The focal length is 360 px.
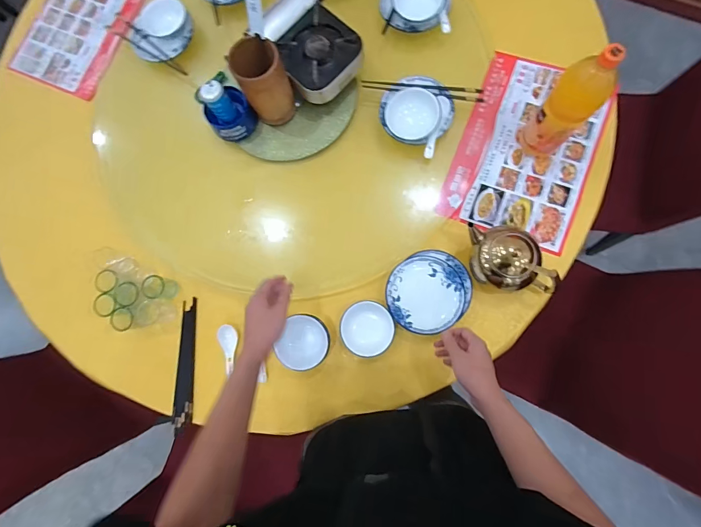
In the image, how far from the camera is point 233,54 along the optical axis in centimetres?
71.0

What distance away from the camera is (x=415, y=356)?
0.782m

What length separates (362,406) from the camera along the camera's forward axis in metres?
0.772

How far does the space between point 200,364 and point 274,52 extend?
0.685m

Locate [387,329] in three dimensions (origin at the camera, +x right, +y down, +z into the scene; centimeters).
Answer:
(7.5, 13.5, 74.0)

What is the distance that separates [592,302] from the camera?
3.135ft

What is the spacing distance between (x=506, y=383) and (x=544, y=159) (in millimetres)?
649

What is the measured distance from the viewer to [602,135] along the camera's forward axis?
81.2 cm

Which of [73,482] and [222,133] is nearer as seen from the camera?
[222,133]

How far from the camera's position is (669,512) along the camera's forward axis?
1.396 meters

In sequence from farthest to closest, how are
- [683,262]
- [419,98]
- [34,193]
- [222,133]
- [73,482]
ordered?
1. [73,482]
2. [683,262]
3. [34,193]
4. [222,133]
5. [419,98]

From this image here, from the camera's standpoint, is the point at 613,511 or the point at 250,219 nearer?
the point at 250,219

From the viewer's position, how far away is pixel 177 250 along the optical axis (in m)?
0.850

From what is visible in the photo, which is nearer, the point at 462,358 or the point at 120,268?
the point at 462,358

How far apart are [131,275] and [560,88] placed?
0.958 m

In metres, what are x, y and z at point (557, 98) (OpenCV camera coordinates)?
(0.371, -0.296, 0.650)

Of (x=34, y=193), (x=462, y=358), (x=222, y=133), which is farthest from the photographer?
(x=34, y=193)

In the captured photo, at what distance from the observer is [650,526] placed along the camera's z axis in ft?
4.630

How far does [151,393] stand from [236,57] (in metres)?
0.771

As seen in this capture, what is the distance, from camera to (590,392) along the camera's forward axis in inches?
35.20

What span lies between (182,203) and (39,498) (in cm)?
180.5

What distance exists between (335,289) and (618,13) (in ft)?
6.219

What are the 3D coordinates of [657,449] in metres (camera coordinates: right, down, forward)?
(0.611, 0.370, 0.721)
